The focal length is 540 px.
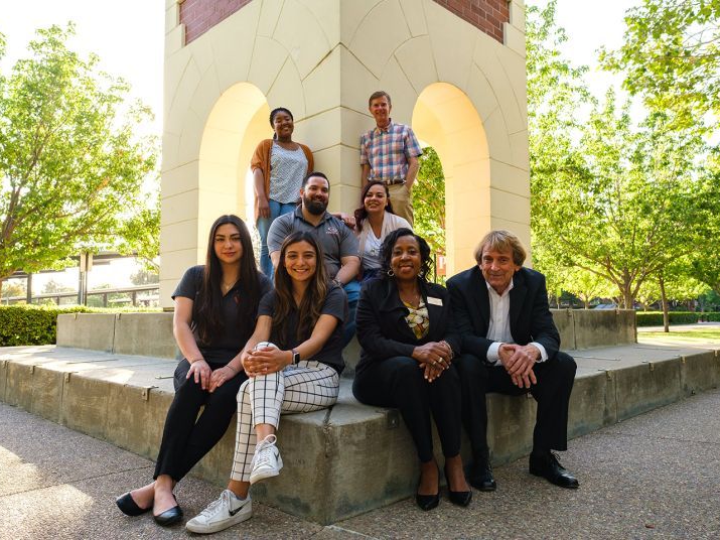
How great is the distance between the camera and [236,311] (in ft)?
10.6

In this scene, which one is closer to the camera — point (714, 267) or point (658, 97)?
point (658, 97)

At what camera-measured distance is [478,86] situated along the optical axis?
698 centimetres

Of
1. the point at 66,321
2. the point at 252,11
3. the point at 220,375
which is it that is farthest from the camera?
the point at 66,321

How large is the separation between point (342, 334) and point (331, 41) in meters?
3.39

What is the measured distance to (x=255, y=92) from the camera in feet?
22.4

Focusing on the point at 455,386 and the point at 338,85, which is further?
the point at 338,85

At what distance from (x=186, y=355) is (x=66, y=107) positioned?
15356mm

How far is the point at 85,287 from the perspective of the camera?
21.6 m

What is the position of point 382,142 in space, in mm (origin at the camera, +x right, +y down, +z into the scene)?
(210, -1217, 5172)

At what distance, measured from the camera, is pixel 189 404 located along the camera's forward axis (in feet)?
9.09

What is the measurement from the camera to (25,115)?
580 inches

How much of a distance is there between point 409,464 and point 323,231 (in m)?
1.93

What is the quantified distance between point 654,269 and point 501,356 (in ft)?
62.1

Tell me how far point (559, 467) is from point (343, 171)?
325 cm

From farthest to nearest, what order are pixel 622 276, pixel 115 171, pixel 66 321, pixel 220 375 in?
pixel 622 276 → pixel 115 171 → pixel 66 321 → pixel 220 375

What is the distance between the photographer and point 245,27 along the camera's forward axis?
6437mm

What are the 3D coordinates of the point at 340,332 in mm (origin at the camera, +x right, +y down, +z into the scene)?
(-113, 370, 3176)

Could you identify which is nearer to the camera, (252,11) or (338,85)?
(338,85)

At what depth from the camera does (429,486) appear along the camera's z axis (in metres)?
2.74

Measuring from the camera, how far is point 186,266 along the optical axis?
7.15 metres

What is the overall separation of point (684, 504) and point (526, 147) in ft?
19.0

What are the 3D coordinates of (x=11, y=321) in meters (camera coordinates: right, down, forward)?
(-8.36, 1.24, 12.75)
